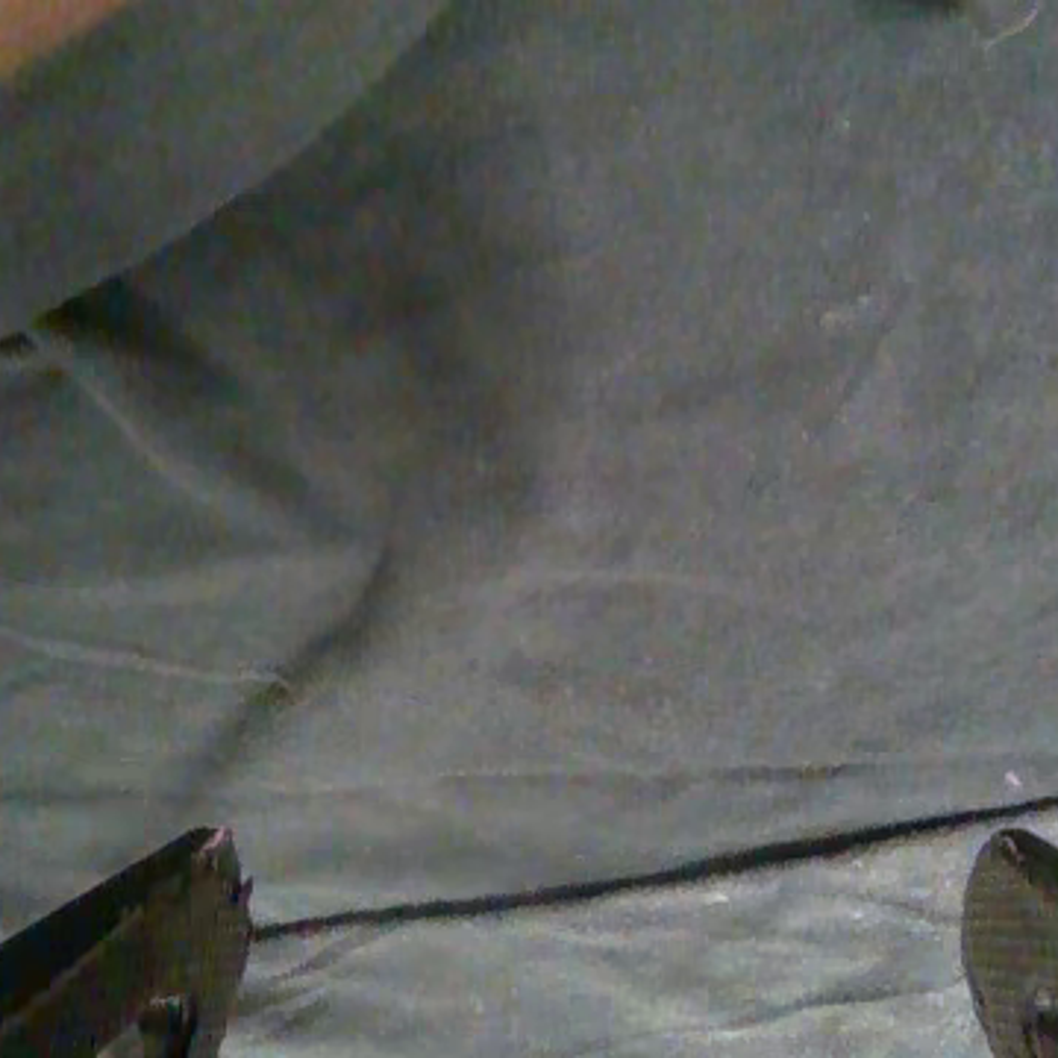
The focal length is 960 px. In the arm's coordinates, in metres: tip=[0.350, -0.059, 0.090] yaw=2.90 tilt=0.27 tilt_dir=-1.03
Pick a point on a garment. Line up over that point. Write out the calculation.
Garment: pixel (703, 483)
Spot straight below the gripper: (704, 583)
Error right in the picture ~ -0.001 m
Error up in the picture ~ 0.020 m
Picture right, in the arm's axes = (cos(yaw), sin(yaw)) = (cos(2.90), sin(2.90)) = (-0.971, 0.239)
Picture up, in the arm's axes = (-sin(yaw), cos(yaw)) = (-0.239, -0.971)
Move = error right * picture right + error up * picture up = -0.001 * (-0.971, 0.239) + 0.020 * (-0.239, -0.971) = (-0.004, -0.020) m
Goal = tip + move = (0.350, -0.059) + (-0.004, -0.020) = (0.346, -0.079) m
Distance to move = sqrt((-0.004)**2 + (-0.020)**2) = 0.02040 m
Lined up before the move (within 0.02 m)? 0.02040 >= 0.02, so no
